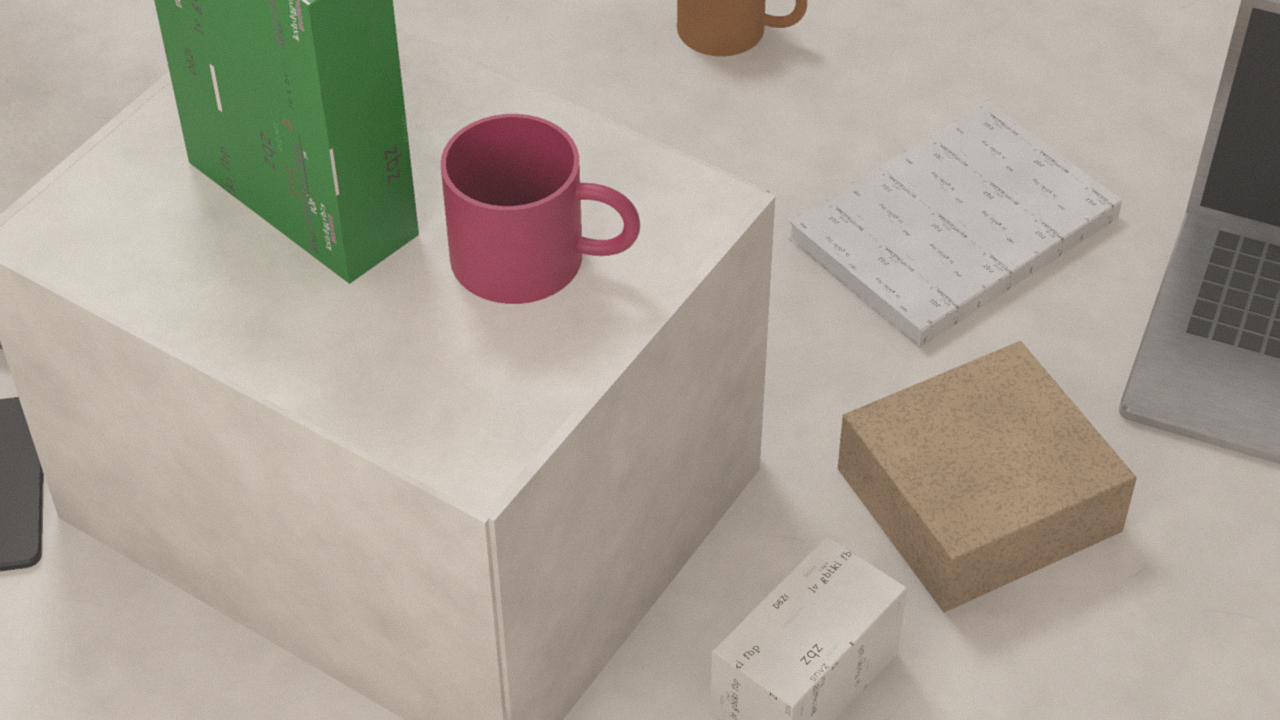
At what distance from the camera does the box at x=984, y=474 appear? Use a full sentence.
Measured from the camera, the box at x=984, y=474 is 4.9 ft away.
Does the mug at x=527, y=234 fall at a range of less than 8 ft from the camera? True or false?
true
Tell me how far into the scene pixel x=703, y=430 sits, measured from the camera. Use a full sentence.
The estimated depth of pixel x=703, y=430 from the camera is 4.7 ft.
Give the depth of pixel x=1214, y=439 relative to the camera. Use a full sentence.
Pixel x=1214, y=439 appears at a camera distance of 5.2 ft.
